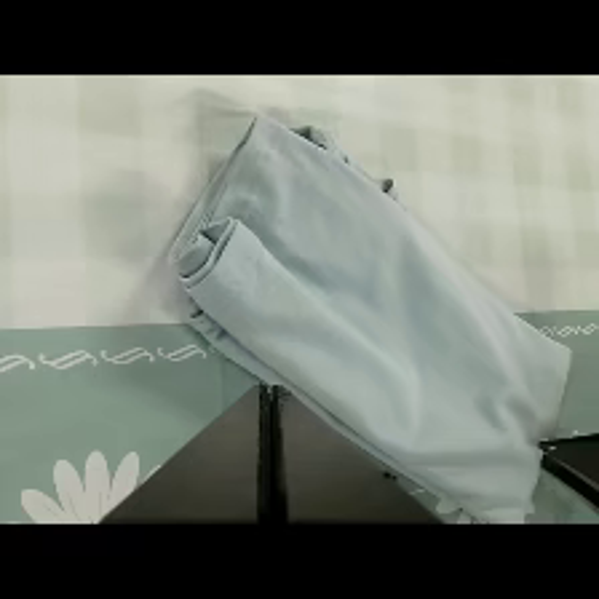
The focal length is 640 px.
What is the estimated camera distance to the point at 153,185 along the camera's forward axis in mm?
401

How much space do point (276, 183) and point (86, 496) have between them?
228mm

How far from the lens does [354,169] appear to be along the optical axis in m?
0.462

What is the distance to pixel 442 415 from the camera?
18.84 inches

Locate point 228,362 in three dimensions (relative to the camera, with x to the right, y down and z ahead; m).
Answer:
(-0.032, 0.034, 0.410)

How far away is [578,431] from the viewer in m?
0.579

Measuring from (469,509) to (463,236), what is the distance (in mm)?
219

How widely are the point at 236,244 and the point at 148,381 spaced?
0.097 meters

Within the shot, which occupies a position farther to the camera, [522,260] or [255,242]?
[522,260]

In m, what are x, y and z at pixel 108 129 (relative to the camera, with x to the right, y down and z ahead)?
(-0.104, -0.110, 0.391)

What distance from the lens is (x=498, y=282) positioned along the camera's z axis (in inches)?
21.64

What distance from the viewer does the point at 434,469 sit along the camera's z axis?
1.547 feet

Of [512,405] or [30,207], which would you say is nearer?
[30,207]

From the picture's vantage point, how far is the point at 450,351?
0.487 metres

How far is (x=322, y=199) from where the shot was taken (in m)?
0.445

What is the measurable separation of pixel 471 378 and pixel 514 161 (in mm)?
217

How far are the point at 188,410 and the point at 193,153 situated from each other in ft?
0.543

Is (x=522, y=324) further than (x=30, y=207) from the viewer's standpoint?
Yes

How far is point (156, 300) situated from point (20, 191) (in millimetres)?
99

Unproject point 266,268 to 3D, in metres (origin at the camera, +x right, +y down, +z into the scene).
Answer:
(-0.008, -0.026, 0.402)

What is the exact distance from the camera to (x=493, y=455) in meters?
0.498
